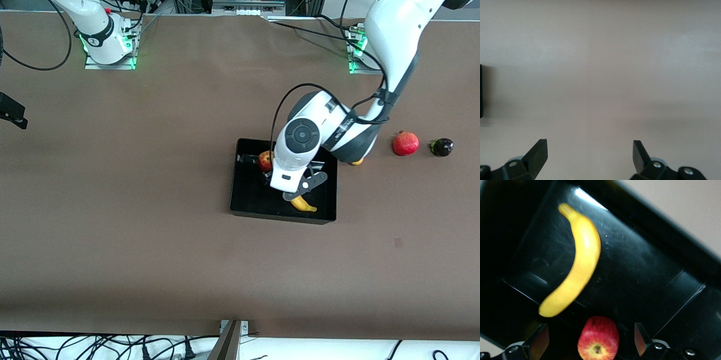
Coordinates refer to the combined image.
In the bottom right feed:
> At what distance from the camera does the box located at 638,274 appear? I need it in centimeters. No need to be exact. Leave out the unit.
25
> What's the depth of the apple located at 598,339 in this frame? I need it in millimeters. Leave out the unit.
213
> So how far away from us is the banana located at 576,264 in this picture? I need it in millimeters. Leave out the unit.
215
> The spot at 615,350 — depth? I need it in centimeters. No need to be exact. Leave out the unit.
22
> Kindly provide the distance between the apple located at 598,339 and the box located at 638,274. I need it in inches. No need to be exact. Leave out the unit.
5
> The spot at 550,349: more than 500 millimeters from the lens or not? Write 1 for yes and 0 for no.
0
